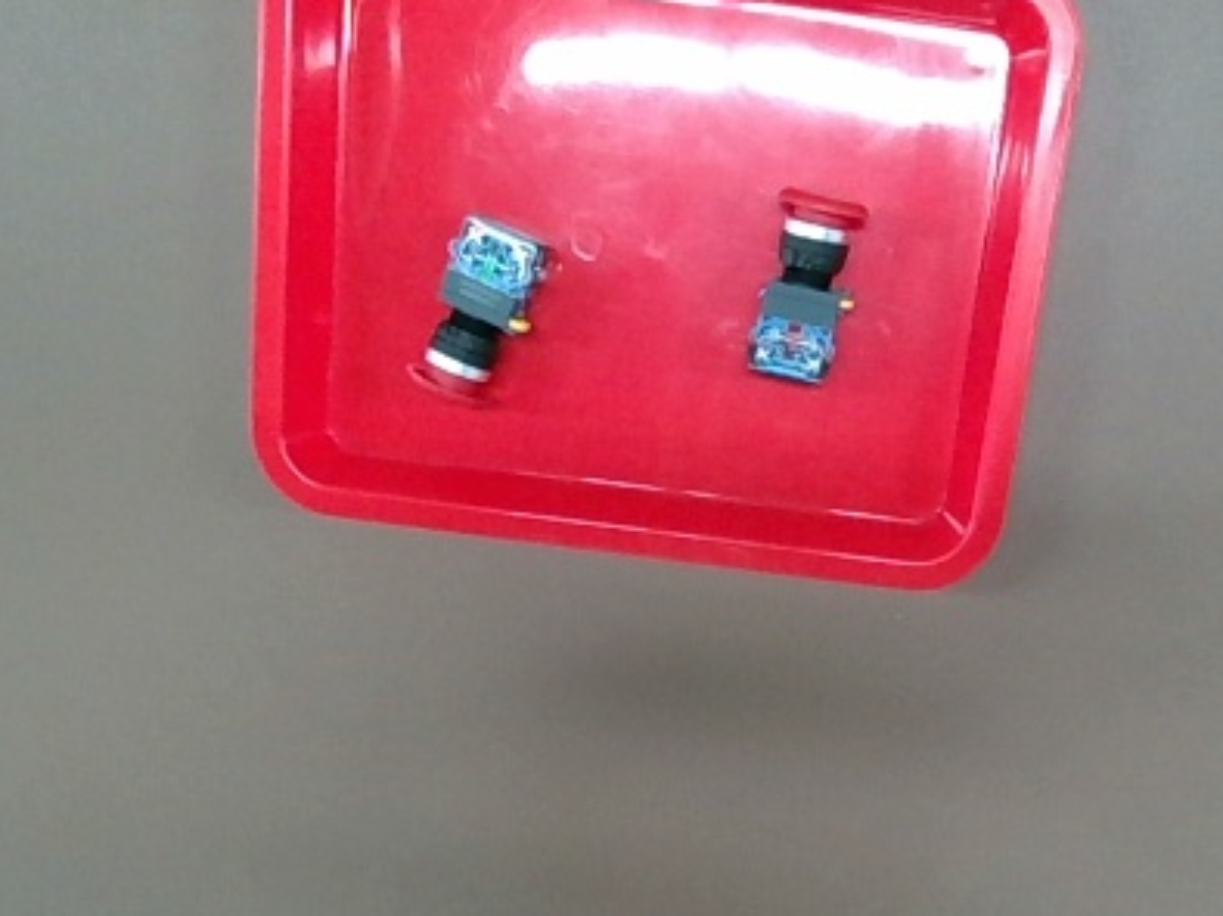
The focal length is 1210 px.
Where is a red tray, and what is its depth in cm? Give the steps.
Position in the image: (597, 76)
Edges: (260, 182), (1042, 281)
Size in pixels = √((1042 − 260)² + (281 − 182)²) = 788 px
Actual size ≈ 33.1 cm
Distance = focal length × actual size ÷ size in pixels = 1210 × 33.1 ÷ 788 = 50.8 cm
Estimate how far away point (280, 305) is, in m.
0.515
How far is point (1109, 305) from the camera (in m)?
0.532
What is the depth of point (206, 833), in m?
0.606
